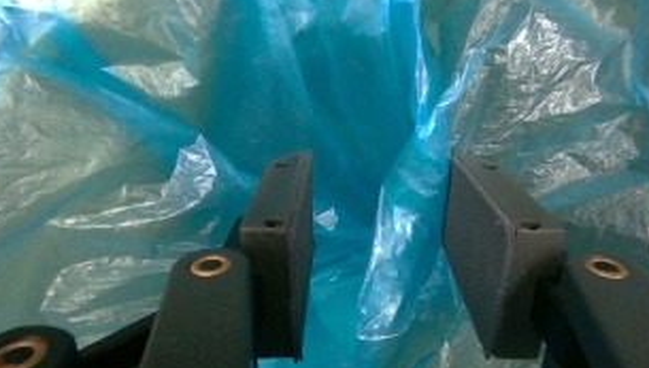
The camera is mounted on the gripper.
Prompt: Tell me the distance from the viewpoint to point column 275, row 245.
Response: 7.4 cm

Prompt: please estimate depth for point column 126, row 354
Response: 6.7 cm

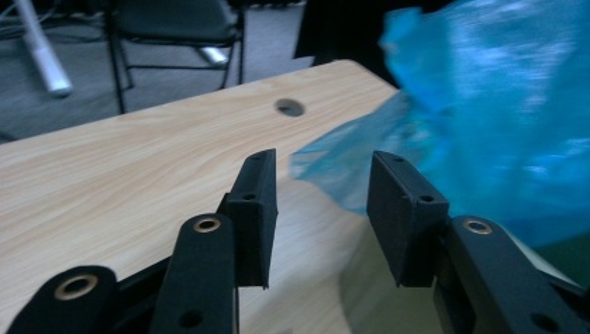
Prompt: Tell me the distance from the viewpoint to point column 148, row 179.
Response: 33.9 cm

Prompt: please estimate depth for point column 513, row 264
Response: 5.6 cm

